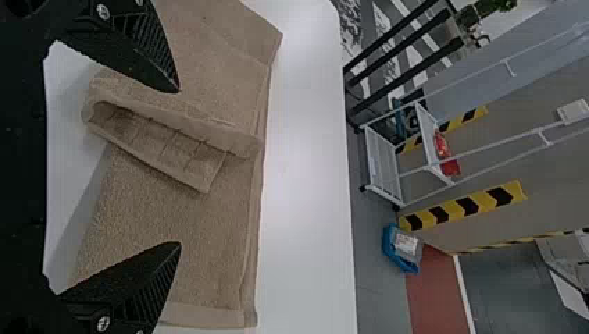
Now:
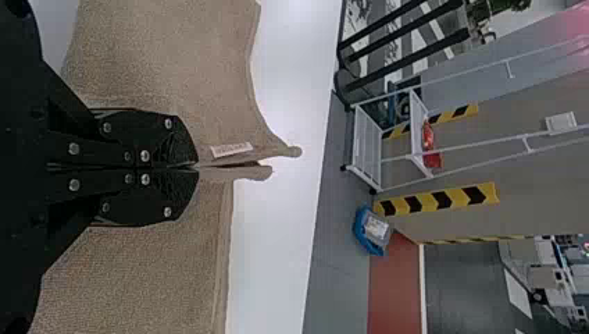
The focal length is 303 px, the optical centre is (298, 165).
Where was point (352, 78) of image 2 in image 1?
[356, 101]
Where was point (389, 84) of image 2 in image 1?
[393, 100]
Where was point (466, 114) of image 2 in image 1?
[475, 118]
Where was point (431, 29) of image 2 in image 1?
[425, 43]
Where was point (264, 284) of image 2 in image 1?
[316, 306]
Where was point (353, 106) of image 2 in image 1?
[362, 127]
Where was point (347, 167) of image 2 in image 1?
[367, 187]
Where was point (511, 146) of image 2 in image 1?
[528, 142]
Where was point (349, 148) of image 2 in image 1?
[365, 168]
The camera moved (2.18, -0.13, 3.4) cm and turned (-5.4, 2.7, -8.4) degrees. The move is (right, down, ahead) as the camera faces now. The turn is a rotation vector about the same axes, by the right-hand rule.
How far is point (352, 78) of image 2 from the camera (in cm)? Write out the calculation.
In image 1: (356, 101)
Lens distortion: small
Corrected for the turn = (356, 101) rotated by (5.4, -2.7, 8.4) degrees = (353, 80)
Shift in y = 80 - 78 = 2 px, too small to triangulate
Estimated depth ≈ 241.1 cm
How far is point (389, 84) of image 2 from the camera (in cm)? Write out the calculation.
In image 1: (393, 100)
Lens distortion: small
Corrected for the turn = (393, 100) rotated by (5.4, -2.7, 8.4) degrees = (390, 85)
Shift in x = 390 - 389 = 1 px, too small to triangulate
Estimated depth ≈ 271.8 cm
